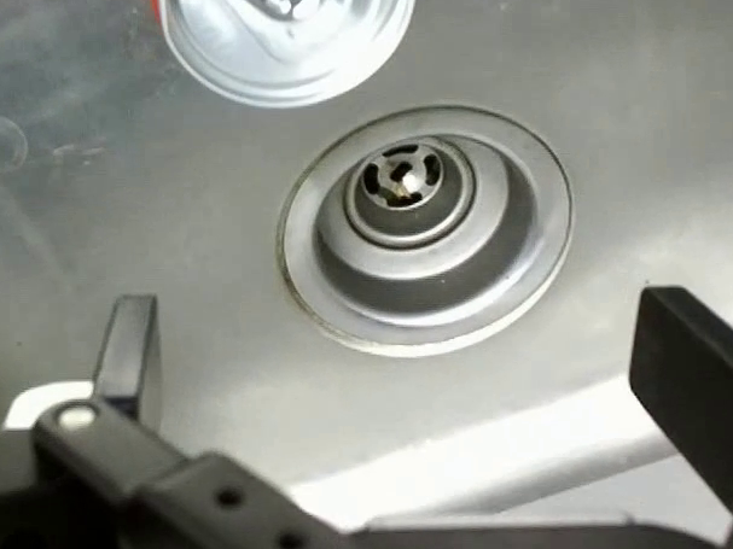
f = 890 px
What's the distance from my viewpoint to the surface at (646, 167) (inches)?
About 13.2 inches from the camera.

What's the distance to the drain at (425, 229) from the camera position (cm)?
It's 34.3 centimeters away.

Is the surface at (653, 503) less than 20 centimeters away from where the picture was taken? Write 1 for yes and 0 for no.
0

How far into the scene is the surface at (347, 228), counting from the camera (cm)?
33.5 centimeters.

